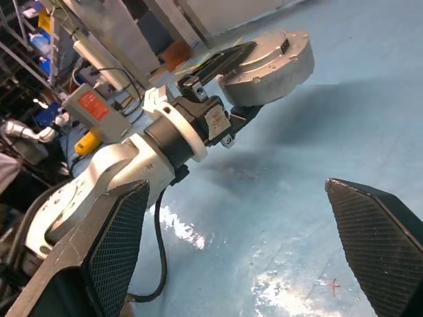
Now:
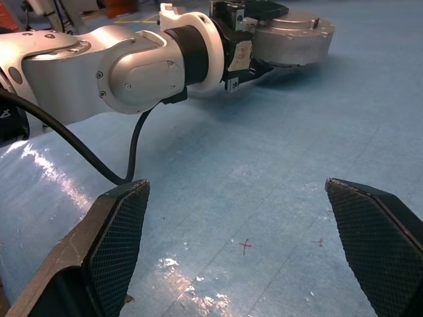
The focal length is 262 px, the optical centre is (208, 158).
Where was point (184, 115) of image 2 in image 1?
[250, 155]
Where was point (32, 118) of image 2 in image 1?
hidden
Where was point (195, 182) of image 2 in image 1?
[273, 225]
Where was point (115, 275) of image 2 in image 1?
on the gripper
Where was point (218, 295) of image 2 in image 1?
out of view
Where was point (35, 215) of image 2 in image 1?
[149, 273]
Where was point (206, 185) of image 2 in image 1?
[284, 227]
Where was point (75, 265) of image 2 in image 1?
on the gripper
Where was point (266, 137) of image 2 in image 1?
[334, 163]
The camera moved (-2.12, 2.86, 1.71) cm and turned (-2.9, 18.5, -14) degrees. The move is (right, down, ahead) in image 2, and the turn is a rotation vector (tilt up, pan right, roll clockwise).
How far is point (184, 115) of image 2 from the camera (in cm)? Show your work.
Match in image 1: (250, 155)
Lens distortion: small
With the camera's turn undone = (250, 155) rotated by (2.9, -18.5, 14) degrees = (167, 142)
Shift in y = 142 - 115 = 27 px
Pixels from centre = 142 - 158 = -16 px
Depth = (focal length · move down - pixels from centre · move ahead) / shift = (262 · 2.86 - (-16) · 1.71) / 27 = (749.32 - (-27.36)) / 27 = 776.68 / 27 = 28.8 cm
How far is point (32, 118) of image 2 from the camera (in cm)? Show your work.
Match in image 1: hidden, so can't triangulate
Depth by eye ≈ 15.1 cm
